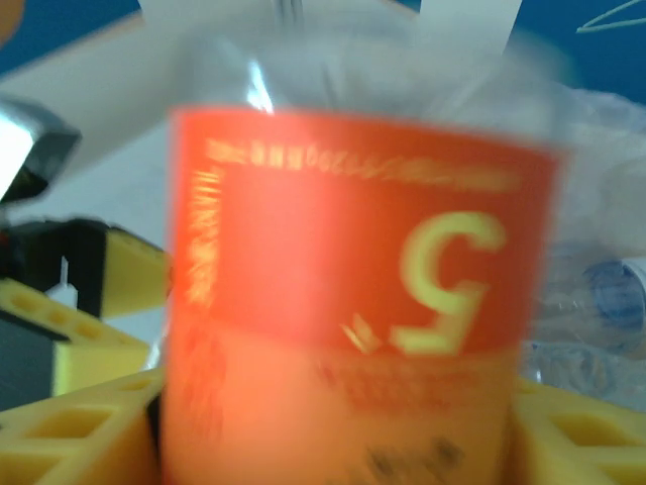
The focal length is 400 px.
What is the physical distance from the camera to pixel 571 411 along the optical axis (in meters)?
0.07

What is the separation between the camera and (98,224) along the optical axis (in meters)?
0.25

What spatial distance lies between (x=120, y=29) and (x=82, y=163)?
0.701 ft

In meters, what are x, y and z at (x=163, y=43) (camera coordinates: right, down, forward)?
(-0.239, -0.300, 0.595)

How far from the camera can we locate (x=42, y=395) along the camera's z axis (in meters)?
0.14

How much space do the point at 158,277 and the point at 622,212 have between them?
0.26m

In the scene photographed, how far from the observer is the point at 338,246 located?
1.90 inches

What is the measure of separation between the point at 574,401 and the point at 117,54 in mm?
665

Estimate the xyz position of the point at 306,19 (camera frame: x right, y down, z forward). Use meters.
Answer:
(-0.025, -0.384, 0.679)

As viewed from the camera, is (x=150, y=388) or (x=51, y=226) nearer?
(x=150, y=388)

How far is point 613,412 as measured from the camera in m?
0.07

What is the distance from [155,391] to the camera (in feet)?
0.25

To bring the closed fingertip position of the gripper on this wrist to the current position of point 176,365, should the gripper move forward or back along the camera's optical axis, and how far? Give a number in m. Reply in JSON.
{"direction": "back", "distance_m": 0.033}

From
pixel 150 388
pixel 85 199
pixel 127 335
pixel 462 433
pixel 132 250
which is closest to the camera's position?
pixel 462 433

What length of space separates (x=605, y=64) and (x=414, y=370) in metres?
0.44

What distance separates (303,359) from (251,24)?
2.427ft

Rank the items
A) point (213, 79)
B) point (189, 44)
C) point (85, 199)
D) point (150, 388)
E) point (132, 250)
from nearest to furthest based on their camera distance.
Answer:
1. point (150, 388)
2. point (132, 250)
3. point (85, 199)
4. point (189, 44)
5. point (213, 79)

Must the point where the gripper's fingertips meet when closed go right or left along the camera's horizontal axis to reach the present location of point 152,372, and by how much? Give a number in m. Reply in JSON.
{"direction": "left", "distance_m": 0.038}

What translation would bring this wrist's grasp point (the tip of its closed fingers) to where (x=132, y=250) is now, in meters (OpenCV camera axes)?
(-0.120, -0.029, 0.155)

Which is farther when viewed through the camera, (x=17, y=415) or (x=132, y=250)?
(x=132, y=250)

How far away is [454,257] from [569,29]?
432 mm

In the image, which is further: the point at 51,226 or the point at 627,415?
the point at 51,226

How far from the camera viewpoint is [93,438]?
0.06m

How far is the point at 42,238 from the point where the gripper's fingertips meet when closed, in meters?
0.19

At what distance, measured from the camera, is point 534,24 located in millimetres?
389

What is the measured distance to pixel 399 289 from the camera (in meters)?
0.05

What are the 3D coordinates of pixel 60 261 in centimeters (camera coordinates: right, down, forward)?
(-15.4, 1.1, 23.2)
